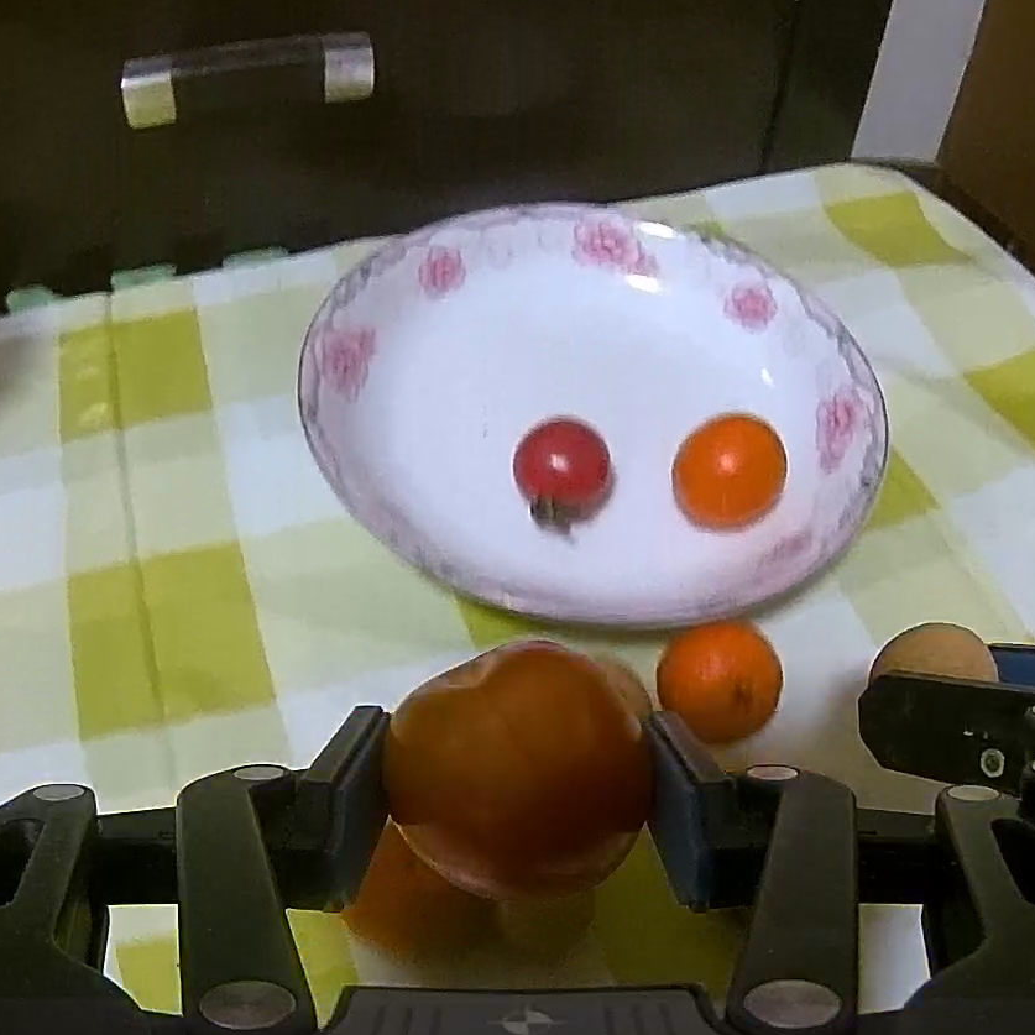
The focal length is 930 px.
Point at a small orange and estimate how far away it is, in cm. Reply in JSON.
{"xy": [730, 469], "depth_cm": 25.9}
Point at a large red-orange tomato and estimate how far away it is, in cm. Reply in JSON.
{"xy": [517, 772], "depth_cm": 12.7}
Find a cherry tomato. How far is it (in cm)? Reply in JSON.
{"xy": [560, 463], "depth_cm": 26.4}
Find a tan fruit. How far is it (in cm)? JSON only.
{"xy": [934, 651], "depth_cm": 16.6}
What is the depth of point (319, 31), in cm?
29.9
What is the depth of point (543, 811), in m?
0.126
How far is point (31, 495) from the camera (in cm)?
27.1
